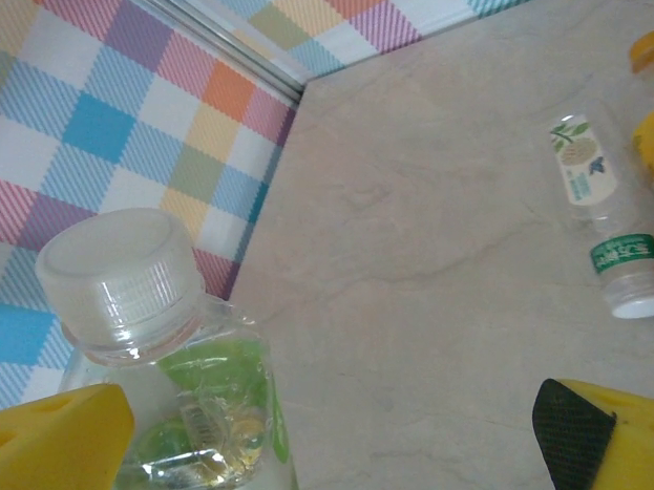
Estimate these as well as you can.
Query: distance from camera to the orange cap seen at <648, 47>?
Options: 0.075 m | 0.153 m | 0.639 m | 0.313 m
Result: 0.313 m
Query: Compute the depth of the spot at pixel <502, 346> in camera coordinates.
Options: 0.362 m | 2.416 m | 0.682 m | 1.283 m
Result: 0.362 m
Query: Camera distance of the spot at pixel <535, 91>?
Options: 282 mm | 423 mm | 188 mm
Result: 423 mm
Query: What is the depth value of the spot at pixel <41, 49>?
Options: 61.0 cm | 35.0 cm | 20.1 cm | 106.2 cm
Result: 61.0 cm
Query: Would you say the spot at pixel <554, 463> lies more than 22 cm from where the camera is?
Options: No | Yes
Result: No
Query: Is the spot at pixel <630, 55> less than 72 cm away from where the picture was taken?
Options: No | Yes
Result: Yes
